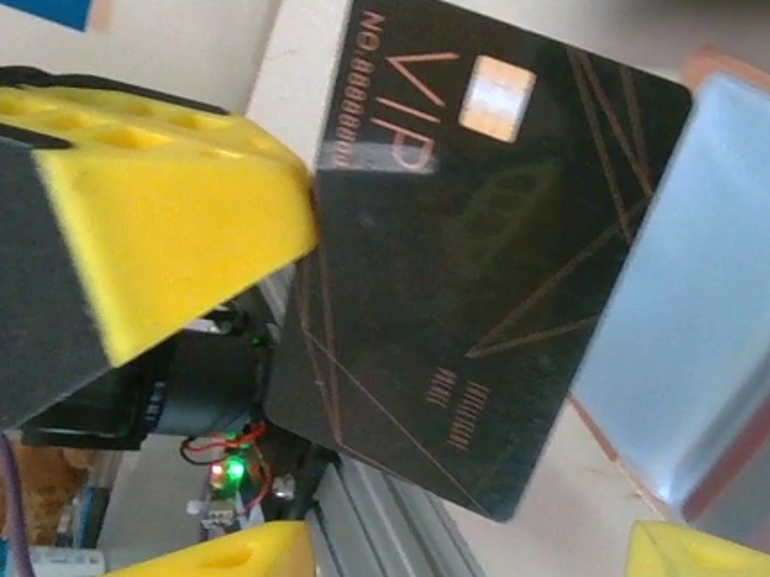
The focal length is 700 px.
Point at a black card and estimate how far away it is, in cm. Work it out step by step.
Location: (493, 154)
Edges: (317, 206), (603, 307)
Size in the image = √((603 − 317)² + (307 − 206)²) = 303 px
True size ≈ 5.1 cm
Depth = focal length × true size ÷ size in the image = 700 × 5.1 ÷ 303 = 11.8 cm
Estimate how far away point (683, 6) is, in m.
0.208
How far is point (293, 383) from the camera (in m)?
0.134
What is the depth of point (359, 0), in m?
0.105
